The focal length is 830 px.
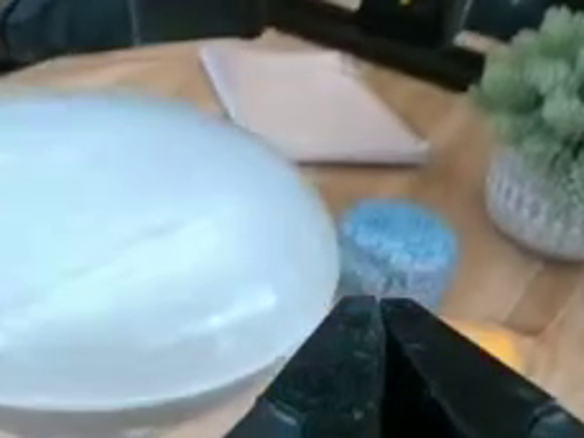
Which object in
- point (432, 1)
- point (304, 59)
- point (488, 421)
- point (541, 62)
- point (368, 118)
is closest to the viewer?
point (488, 421)

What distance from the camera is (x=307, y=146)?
553 millimetres

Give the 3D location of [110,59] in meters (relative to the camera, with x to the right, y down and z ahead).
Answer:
(-0.139, -0.123, 0.629)

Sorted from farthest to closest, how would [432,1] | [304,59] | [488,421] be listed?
[304,59], [432,1], [488,421]

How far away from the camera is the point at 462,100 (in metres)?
0.690

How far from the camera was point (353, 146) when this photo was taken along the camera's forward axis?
1.851 feet

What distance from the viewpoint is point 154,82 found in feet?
1.992

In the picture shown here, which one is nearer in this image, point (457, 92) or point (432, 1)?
point (432, 1)

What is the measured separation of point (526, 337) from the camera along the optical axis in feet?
1.396

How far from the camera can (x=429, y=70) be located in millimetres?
716

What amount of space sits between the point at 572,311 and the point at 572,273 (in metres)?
0.041

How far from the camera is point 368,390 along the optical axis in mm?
77

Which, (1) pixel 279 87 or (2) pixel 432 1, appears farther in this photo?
(1) pixel 279 87

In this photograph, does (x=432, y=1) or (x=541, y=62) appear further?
(x=541, y=62)

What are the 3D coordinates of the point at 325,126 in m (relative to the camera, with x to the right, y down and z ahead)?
(0.023, -0.067, 0.586)

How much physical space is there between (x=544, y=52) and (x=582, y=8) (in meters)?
0.186

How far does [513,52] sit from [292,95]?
0.652 ft

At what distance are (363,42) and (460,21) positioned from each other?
0.507 m

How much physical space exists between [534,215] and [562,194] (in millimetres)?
26

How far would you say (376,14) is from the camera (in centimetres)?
24.4

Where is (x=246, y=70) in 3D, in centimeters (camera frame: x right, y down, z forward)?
(-3.6, -11.8, 64.9)

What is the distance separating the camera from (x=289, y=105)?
60.6 cm

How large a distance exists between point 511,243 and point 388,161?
0.103 metres
